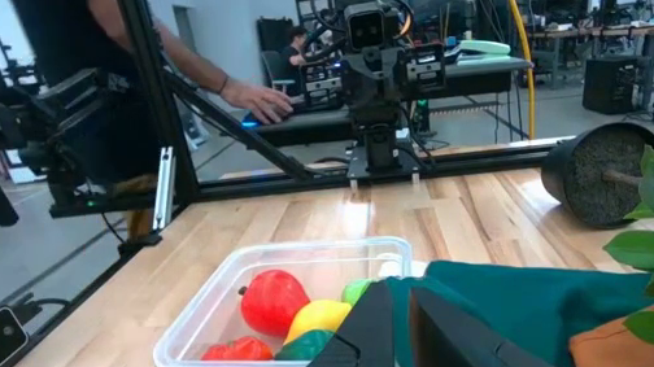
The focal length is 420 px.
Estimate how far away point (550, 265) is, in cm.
43.7
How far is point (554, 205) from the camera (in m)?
0.571
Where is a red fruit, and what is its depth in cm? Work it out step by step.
Location: (275, 297)
Endpoints: (254, 328), (290, 275)
Size in the image = sqrt((290 - 254)^2 + (328 - 275)^2) = 64 px
Physical size ≈ 5.4 cm
Distance from the camera = focal length * physical size / size in the image = 420 * 5.4 / 64 = 35.4 cm
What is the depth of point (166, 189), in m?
0.717
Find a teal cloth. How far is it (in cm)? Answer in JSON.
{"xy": [539, 305], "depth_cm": 35.7}
